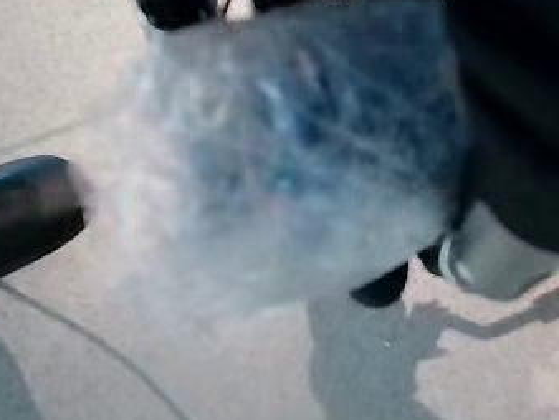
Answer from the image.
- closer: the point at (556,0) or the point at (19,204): the point at (556,0)
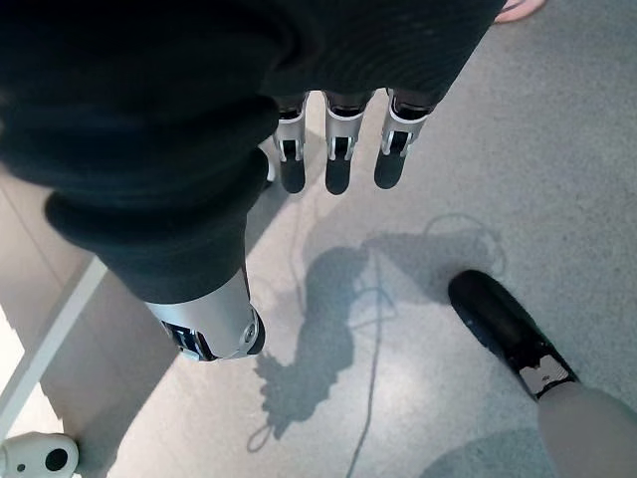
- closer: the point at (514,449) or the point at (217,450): the point at (514,449)
